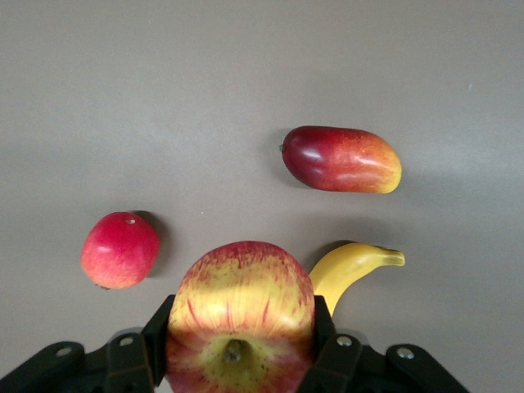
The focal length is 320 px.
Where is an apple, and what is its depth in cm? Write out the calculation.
Pixel: (241, 322)
Endpoints: (169, 316), (313, 316)
Apparent size = 313 − 169 = 144 px
Actual size ≈ 5.8 cm
Distance = focal length × actual size / apparent size = 320 × 5.8 / 144 = 12.9 cm
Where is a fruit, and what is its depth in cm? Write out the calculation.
Pixel: (348, 160)
Endpoints: (282, 154), (400, 165)
Apparent size = √((400 − 282)² + (165 − 154)²) = 119 px
Actual size ≈ 11.5 cm
Distance = focal length × actual size / apparent size = 320 × 11.5 / 119 = 30.9 cm
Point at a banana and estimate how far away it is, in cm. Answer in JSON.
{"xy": [352, 261], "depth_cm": 33.3}
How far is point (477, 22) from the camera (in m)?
0.327
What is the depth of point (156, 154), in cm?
36.1
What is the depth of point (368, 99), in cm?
34.2
